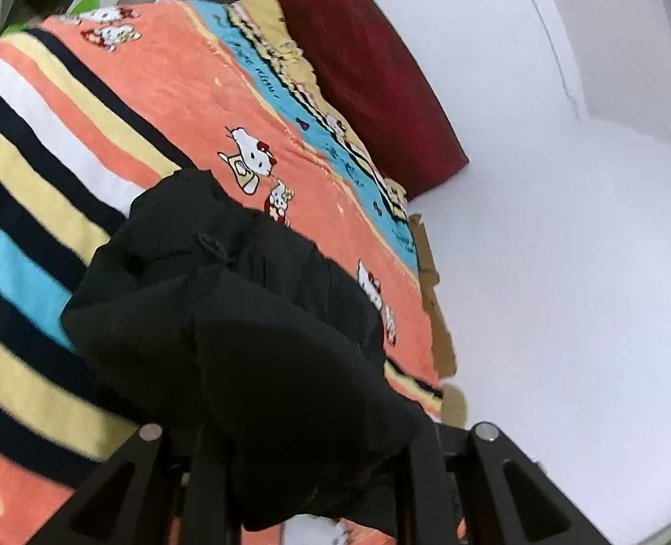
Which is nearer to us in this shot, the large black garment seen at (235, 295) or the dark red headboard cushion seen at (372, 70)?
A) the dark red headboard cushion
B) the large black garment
B)
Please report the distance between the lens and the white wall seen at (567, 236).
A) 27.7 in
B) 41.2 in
B)
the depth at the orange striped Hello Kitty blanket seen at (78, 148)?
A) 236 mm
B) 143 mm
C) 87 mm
A)
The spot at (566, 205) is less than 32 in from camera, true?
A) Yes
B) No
B)
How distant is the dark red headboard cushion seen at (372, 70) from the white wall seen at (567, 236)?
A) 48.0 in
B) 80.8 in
A)
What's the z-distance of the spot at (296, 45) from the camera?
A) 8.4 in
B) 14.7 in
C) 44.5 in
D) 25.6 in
C)
